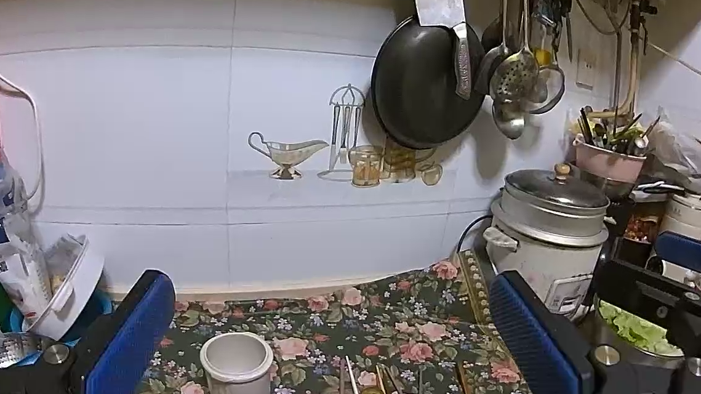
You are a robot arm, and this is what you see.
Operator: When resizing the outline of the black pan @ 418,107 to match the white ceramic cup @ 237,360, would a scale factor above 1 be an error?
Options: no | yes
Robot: yes
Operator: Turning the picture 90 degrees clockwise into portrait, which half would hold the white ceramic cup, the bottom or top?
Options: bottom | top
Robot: top
